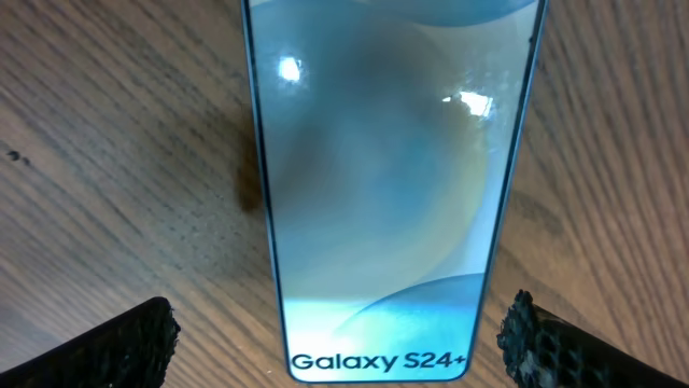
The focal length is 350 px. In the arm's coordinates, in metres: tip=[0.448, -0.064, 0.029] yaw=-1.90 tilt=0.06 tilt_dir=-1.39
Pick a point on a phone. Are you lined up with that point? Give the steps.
Phone: at (391, 79)
Where the gripper would land: (338, 261)
Gap right in the image ≈ 0.015 m
Gap up in the image ≈ 0.059 m
Image right, in the arm's axes = (cos(yaw), sin(yaw)) = (cos(-1.90), sin(-1.90)) = (-0.323, -0.946)
Image up, in the arm's axes = (-sin(yaw), cos(yaw)) = (0.946, -0.323)
Move = gap right × image right + gap up × image up = 0.015 × (-0.323, -0.946) + 0.059 × (0.946, -0.323) = (0.051, -0.033) m
Goal = tip + move = (0.448, -0.064) + (0.051, -0.033) = (0.499, -0.097) m
Length of the move = √(0.051² + (-0.033)²) = 0.061 m
Lined up (within 0.02 m)? 0.061 ≥ 0.02, so no
